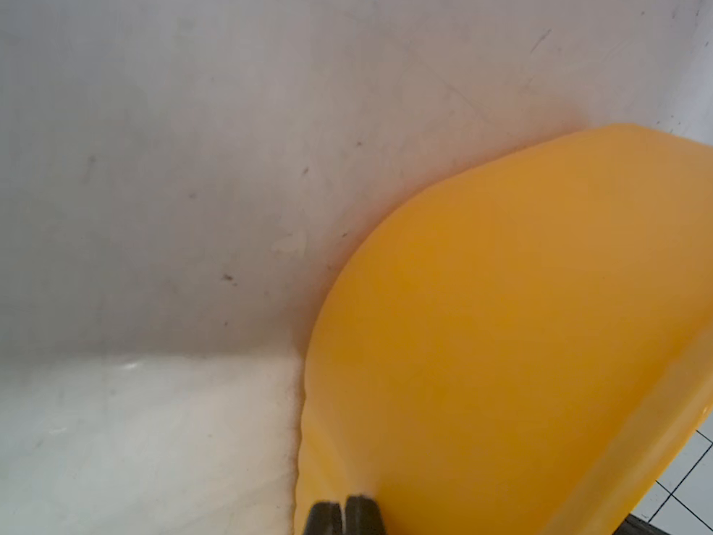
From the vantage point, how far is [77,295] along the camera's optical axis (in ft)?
0.240

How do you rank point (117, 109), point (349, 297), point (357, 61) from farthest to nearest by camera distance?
point (349, 297) > point (357, 61) > point (117, 109)

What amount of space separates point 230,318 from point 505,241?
57mm

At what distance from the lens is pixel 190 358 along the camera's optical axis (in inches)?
3.86

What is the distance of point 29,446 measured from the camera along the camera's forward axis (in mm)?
83

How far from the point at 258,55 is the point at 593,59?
0.334 ft

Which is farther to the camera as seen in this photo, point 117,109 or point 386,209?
point 386,209

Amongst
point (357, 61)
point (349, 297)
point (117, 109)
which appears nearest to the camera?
point (117, 109)

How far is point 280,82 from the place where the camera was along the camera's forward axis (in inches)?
2.94

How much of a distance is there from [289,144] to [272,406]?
0.072 metres

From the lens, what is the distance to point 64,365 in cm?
7.9

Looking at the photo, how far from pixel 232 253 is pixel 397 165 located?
4.0cm

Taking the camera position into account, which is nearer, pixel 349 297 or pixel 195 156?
pixel 195 156

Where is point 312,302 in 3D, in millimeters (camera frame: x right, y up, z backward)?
(-11, -7, -114)

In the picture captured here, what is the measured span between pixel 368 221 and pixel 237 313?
35 millimetres

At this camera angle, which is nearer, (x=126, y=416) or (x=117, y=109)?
(x=117, y=109)

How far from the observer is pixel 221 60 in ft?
0.218

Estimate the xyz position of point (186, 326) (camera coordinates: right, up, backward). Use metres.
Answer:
(-0.033, -0.011, -0.092)

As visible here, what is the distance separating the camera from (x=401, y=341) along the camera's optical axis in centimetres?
9.6

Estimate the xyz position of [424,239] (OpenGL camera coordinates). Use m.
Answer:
(0.014, 0.006, -0.104)

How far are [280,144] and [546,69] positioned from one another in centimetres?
7.5

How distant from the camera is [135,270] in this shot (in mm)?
77

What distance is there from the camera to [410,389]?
3.63 inches
